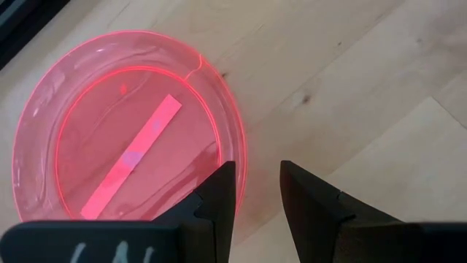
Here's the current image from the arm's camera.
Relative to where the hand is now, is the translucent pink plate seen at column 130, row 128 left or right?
Left
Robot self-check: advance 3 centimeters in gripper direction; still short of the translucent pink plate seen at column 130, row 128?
Yes
